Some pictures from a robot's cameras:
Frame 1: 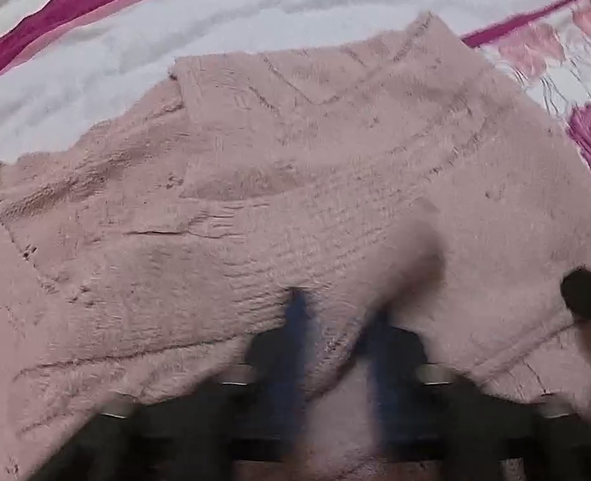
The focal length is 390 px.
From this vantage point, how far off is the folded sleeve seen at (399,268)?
0.128 m
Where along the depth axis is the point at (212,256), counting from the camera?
0.134 m
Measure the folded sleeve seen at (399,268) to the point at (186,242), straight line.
0.074 m
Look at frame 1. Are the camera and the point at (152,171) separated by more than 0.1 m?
Yes
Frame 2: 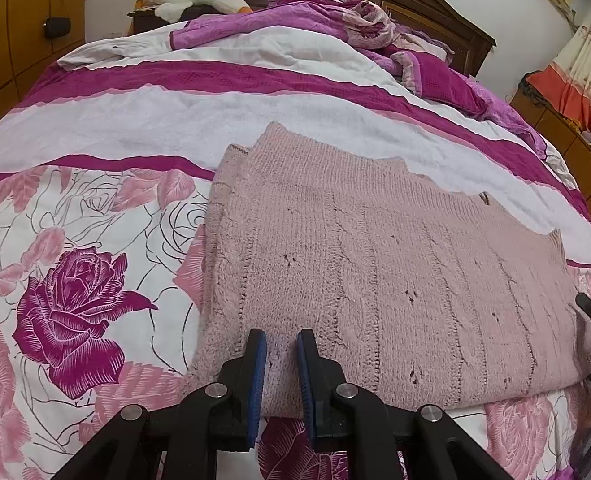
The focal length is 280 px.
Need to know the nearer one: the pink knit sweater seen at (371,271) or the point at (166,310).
The point at (166,310)
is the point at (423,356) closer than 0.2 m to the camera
Yes
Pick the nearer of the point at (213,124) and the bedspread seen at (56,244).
The bedspread seen at (56,244)
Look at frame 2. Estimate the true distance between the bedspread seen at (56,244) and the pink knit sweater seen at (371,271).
0.210 m
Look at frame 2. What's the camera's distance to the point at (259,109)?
0.291 m
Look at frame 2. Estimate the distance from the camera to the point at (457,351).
0.127 m
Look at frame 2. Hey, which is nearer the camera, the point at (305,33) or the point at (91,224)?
The point at (91,224)
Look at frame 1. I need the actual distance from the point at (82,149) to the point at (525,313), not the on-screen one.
0.221 m
